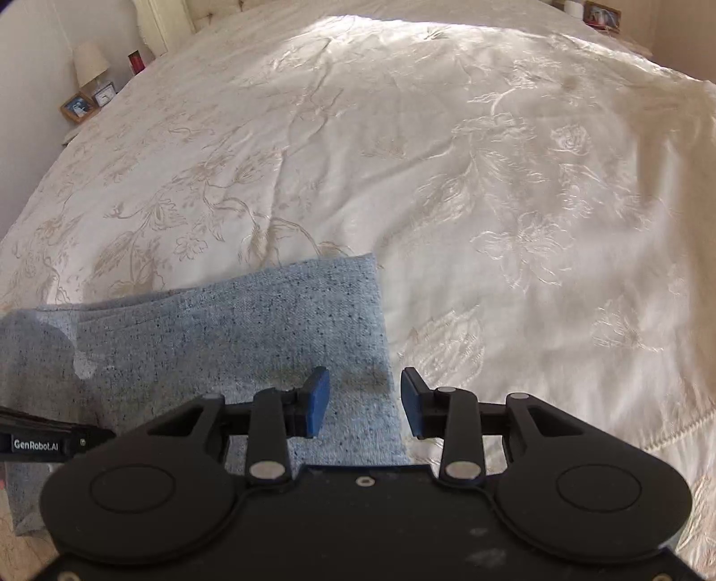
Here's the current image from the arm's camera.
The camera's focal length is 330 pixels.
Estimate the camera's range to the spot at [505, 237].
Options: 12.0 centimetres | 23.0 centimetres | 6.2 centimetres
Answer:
23.0 centimetres
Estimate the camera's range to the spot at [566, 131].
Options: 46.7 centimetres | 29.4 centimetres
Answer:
29.4 centimetres
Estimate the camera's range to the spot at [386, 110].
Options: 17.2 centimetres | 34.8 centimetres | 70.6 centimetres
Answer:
34.8 centimetres
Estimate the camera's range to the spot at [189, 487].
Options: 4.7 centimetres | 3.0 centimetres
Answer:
4.7 centimetres
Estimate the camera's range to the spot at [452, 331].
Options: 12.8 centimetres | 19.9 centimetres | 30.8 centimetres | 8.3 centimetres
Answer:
19.9 centimetres
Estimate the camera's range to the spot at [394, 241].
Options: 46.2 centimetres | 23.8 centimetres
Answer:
23.8 centimetres
